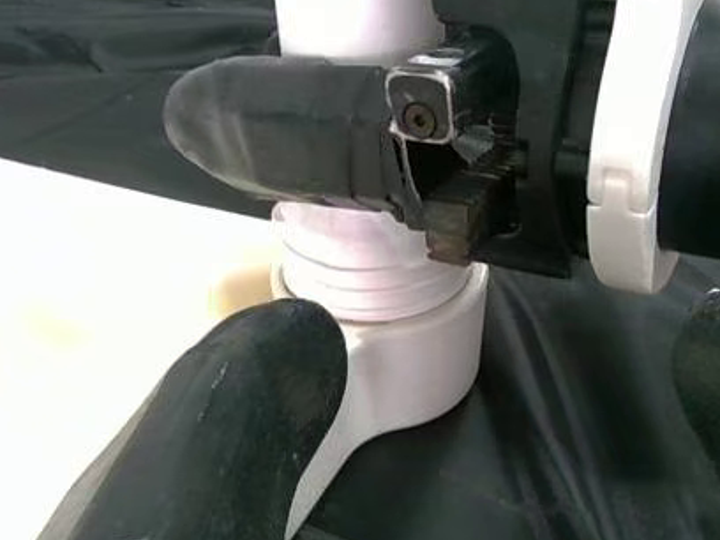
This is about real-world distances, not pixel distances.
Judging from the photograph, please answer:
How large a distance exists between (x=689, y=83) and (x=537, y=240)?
0.034 metres

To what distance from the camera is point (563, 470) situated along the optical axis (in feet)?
0.562

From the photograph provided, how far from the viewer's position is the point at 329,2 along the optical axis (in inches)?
4.89

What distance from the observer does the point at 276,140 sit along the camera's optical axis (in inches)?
5.07

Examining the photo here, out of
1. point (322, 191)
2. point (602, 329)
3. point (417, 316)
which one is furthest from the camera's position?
point (602, 329)

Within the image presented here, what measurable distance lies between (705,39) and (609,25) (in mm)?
14

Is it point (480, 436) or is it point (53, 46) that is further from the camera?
point (53, 46)

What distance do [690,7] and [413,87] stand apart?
0.041 metres

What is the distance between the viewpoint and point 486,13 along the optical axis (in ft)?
0.372

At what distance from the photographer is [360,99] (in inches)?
4.58

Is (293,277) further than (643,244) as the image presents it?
Yes

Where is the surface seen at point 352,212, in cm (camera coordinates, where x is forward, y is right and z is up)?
(14.4, -0.1, 1.1)

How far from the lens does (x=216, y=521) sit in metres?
0.061

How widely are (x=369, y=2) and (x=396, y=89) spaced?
0.075 feet

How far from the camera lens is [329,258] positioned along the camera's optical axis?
0.506ft

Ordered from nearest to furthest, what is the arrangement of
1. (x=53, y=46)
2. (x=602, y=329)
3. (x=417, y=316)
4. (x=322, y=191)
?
(x=322, y=191), (x=417, y=316), (x=602, y=329), (x=53, y=46)

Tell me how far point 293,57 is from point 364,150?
0.086ft

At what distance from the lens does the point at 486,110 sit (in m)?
0.111

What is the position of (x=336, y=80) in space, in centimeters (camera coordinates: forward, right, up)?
(12.1, -0.4, 3.1)

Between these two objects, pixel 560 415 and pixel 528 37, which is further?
pixel 560 415

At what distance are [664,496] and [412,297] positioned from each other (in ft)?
0.254

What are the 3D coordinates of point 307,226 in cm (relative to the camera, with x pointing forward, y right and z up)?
(15.2, -1.0, 0.9)

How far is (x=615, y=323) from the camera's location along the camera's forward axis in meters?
0.216
